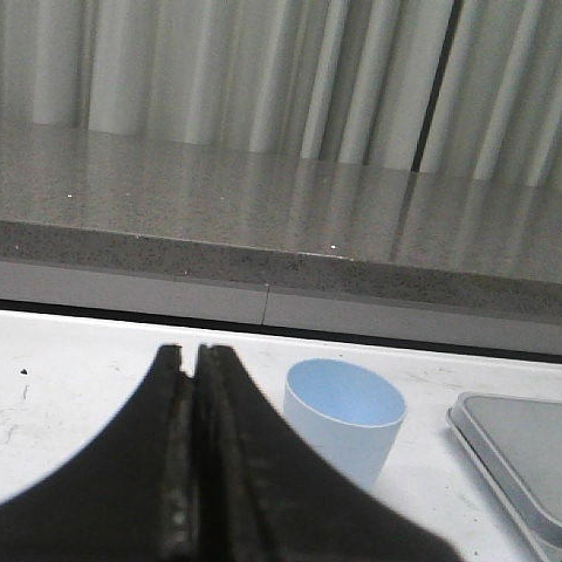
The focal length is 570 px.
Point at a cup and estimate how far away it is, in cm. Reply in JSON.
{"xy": [345, 410], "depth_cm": 40.0}
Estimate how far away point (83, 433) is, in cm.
41.9
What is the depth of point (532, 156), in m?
1.215
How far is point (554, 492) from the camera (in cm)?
36.8
